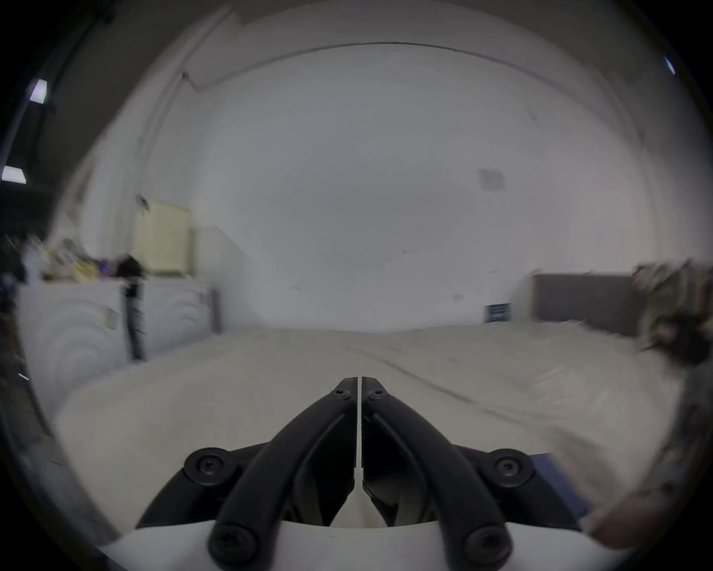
**Question:** What depth does the camera see pixel [237, 206] at?
A. 1272 mm
B. 874 mm
**Answer:** A

**Question:** What depth does the camera see pixel [331, 333] at?
A. 2328 mm
B. 1120 mm
C. 4842 mm
D. 538 mm
**Answer:** B

**Question:** What depth does the camera see pixel [208, 285] at?
A. 485 mm
B. 743 mm
C. 1138 mm
**Answer:** C

**Question:** What depth does the camera see pixel [439, 355] at?
A. 727 mm
B. 379 mm
**Answer:** A

**Question:** What depth does the camera see pixel [242, 367] at?
A. 4323 mm
B. 623 mm
C. 1188 mm
D. 2266 mm
**Answer:** B

